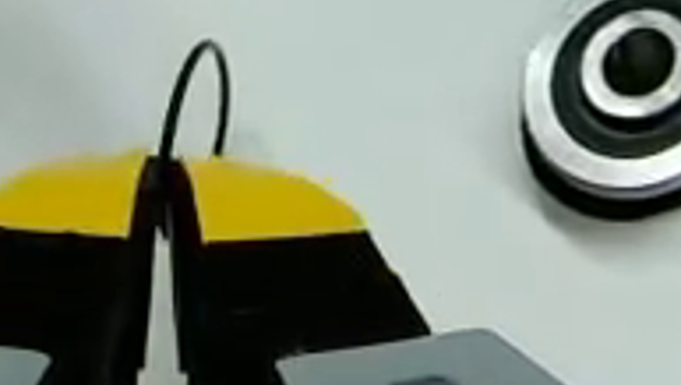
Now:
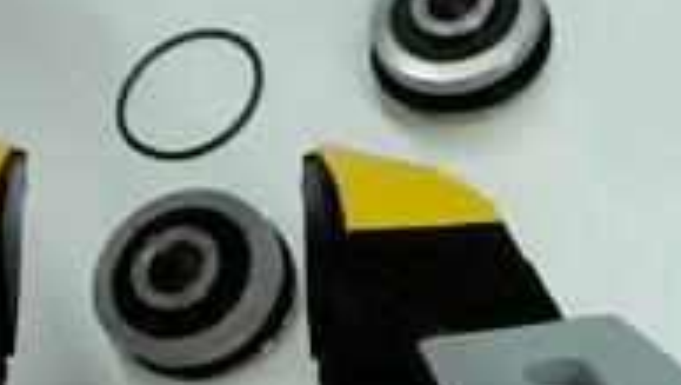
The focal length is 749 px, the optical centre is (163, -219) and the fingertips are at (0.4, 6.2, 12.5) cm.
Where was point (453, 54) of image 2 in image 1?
[639, 138]
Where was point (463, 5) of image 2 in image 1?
[656, 67]
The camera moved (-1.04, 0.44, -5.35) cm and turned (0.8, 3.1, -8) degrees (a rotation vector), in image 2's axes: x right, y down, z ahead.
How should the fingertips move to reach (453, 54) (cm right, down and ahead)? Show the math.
In image 1: (639, 138)
Lens distortion: too large to triangulate
Depth by eye ≈ 15.0 cm
Right of the camera ≈ 6.5 cm
Down from the camera ≈ 6.1 cm
From the fingertips = (right, down, depth) − fingertips = (6.5, 6.1, 15.0) − (0.4, 6.2, 12.5) = (6.1, -0.1, 2.5) cm
Between the fingers? no
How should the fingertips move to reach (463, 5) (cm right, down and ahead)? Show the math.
In image 1: (656, 67)
Lens distortion: too large to triangulate
Depth by eye ≈ 16.0 cm
Right of the camera ≈ 7.1 cm
Down from the camera ≈ 5.2 cm
From the fingertips = (right, down, depth) − fingertips = (7.1, 5.2, 16.0) − (0.4, 6.2, 12.5) = (6.7, -1.0, 3.5) cm
Between the fingers? no
